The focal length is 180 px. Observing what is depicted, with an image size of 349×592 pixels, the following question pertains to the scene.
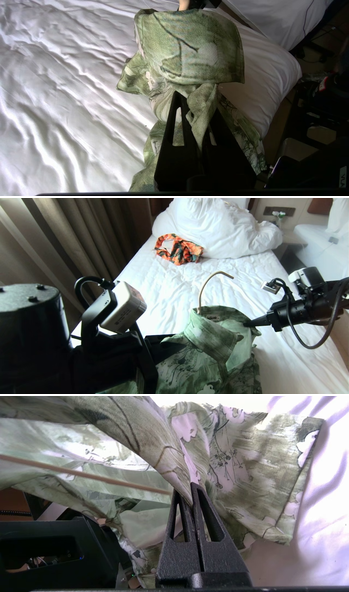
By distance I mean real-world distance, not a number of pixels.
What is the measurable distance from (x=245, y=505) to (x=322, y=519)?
0.089 metres

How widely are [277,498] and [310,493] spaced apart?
36 mm

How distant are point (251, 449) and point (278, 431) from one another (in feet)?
0.131

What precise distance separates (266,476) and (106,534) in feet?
1.460

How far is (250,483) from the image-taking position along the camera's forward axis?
253mm

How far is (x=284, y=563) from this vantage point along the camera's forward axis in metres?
0.233

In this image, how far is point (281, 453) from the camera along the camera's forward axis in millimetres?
235

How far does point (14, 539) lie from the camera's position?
1.012 ft

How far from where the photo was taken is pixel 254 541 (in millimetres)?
247

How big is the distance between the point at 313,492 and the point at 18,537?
0.478 metres

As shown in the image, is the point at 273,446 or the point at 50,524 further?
the point at 50,524

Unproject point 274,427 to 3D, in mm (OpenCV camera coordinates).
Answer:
(136, -93, 238)

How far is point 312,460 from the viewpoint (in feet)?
0.717

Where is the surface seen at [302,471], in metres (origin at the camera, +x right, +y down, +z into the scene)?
(0.164, -0.030, 0.223)

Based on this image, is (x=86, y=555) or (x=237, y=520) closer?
(x=237, y=520)

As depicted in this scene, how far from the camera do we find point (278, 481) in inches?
9.32

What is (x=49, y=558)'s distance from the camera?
37.2 cm

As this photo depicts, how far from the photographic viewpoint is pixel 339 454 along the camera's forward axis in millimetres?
204

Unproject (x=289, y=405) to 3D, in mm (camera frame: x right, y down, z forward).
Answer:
(151, -118, 229)

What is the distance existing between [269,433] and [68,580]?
42.8 centimetres
